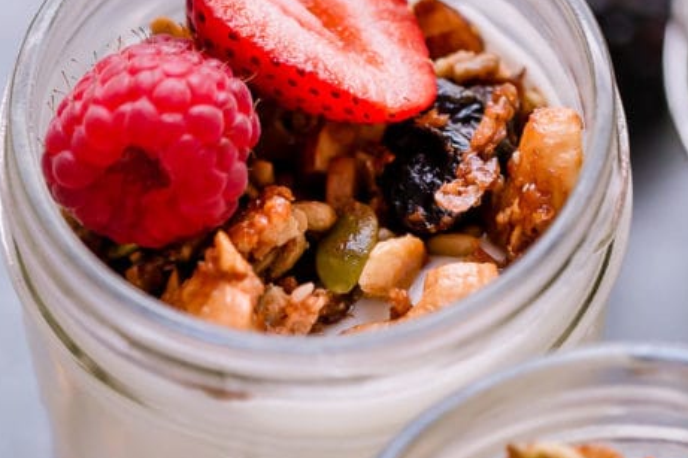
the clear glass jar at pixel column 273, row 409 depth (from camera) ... 364 millimeters
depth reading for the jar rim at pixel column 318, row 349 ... 353 millimeters
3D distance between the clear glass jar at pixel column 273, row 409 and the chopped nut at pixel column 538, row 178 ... 41 millimeters
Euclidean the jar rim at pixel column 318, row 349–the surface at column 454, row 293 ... 20 millimeters
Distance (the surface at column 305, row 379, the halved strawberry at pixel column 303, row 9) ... 50 millimeters
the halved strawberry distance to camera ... 380 millimeters
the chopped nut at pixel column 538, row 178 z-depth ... 373 millimeters
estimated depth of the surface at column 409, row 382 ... 362 millimeters
